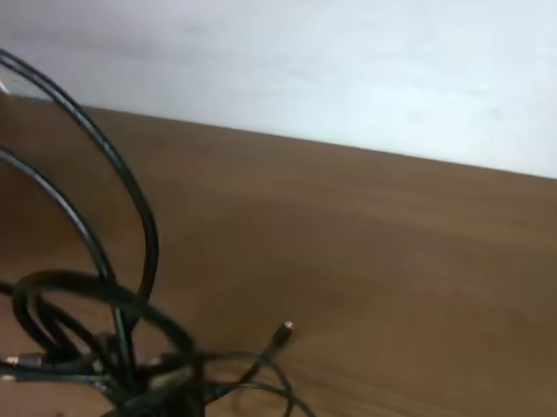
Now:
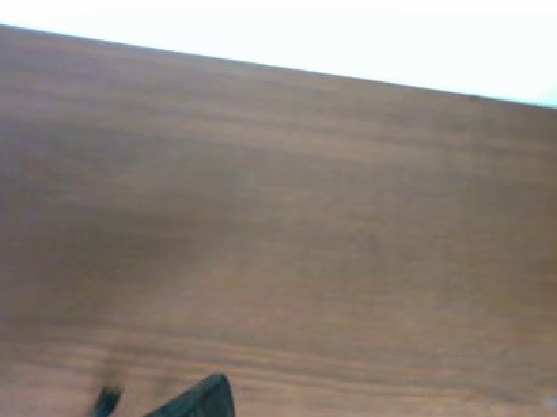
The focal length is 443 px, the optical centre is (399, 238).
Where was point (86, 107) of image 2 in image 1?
[301, 190]
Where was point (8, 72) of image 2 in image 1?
[256, 164]
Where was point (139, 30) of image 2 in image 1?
[344, 133]
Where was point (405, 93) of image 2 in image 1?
out of view
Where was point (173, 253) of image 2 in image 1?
[351, 307]
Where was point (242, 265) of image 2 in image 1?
[404, 324]
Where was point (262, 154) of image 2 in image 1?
[428, 233]
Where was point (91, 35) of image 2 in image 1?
[310, 137]
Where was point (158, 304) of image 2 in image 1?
[336, 347]
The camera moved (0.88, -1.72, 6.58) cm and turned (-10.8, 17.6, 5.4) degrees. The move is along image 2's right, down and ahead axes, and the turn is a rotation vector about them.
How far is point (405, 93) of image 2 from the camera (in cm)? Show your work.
In image 1: out of view, so can't triangulate
Depth ≈ 61.6 cm
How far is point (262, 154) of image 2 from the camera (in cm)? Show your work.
In image 1: (428, 233)
Lens distortion: small
With the camera's turn undone = (428, 233) rotated by (10.8, -17.6, -5.4) degrees = (284, 150)
Shift in x = 284 − 262 = 22 px
Pixels from centre = 284 − 399 = -115 px
Depth = (focal length × move right − pixels from centre × move ahead) / shift = (443 × 0.88 − (-115) × 6.58) / 22 = (389.84 − (-756.7)) / 22 = 1146.54 / 22 = 52.1 cm
